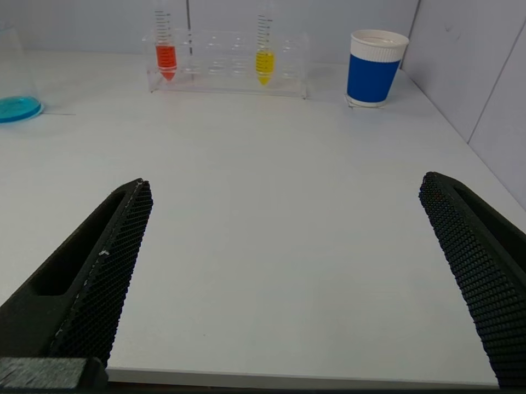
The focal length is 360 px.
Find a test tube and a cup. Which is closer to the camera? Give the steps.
Test tube: pixel (264, 51), depth ≈ 51.3 cm
Cup: pixel (378, 45), depth ≈ 45.5 cm
Compare the depths: 45.5 < 51.3
Answer: cup
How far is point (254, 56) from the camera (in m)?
0.53
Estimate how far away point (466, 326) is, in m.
0.24
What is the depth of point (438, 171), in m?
0.39
